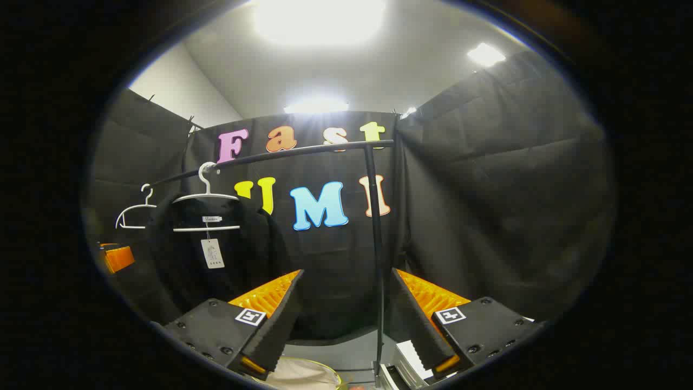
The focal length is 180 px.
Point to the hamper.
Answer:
(303, 374)

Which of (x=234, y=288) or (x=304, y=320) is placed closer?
(x=234, y=288)

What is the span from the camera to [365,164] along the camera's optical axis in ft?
3.655

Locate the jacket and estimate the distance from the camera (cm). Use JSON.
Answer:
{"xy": [216, 260], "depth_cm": 32.6}

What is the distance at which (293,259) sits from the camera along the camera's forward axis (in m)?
0.931

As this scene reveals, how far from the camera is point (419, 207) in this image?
0.935m

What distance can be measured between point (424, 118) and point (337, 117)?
674 mm

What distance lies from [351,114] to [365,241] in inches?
44.08

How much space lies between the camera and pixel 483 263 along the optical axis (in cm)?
55.6

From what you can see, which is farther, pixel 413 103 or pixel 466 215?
pixel 413 103

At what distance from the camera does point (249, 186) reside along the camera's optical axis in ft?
3.302

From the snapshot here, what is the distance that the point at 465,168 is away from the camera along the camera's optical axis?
665 mm

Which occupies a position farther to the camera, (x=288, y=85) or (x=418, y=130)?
(x=288, y=85)

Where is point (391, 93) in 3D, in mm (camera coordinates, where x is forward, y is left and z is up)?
(2282, -707, 1963)

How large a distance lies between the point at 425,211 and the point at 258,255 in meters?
0.847

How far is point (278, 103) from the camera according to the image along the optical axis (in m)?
2.388

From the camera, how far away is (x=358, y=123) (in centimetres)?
124.8

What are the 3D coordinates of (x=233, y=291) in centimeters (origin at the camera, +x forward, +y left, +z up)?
(32.6, 31.1, -28.3)

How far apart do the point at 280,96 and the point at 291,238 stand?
2606 mm
